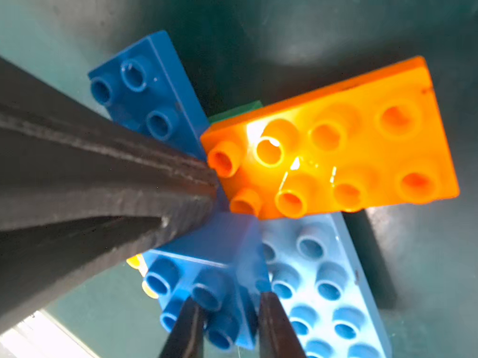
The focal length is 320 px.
If I want the fingers aimed exactly at the orange brick seen at 347,146, how do I shift them without going forward in centimetres? Reply in plain English. Answer: 3.4 cm to the right and 4.7 cm up, then it's aligned.
Give me the fingertip distance to the square blue brick seen at 319,284. (Unit: centimetres) Answer in a sentence. Answer: That's about 3.5 cm.
Compute the distance along the gripper's forward axis from the finger tips to the orange brick seen at 347,146. (Unit: centimetres) Tell me briefly. Answer: 1.3 cm forward.
